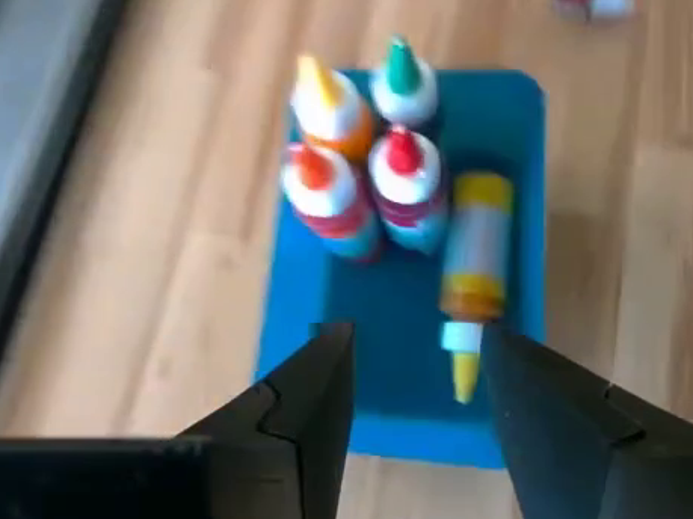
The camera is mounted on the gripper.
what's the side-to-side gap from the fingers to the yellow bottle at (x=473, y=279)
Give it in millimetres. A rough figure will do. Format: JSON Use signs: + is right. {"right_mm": 34}
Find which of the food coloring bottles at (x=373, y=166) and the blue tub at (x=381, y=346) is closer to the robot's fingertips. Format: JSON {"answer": "food coloring bottles"}
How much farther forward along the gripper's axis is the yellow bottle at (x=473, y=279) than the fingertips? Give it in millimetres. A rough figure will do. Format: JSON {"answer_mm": 129}
